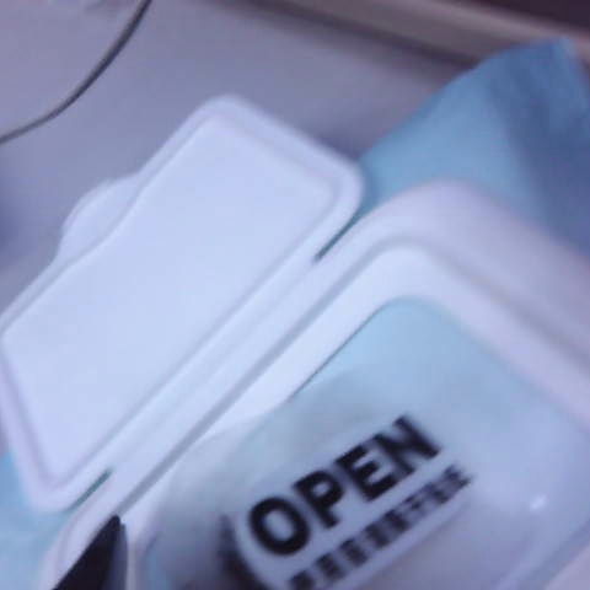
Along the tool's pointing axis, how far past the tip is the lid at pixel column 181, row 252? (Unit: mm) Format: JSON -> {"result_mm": 58}
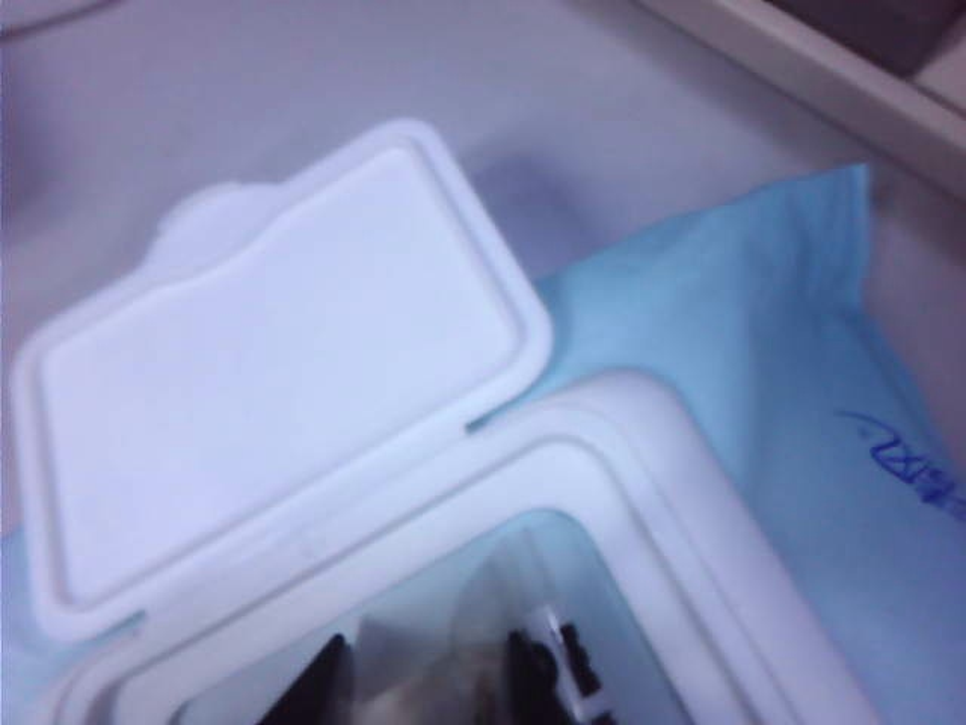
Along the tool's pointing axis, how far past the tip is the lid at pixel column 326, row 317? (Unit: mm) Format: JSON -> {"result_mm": 44}
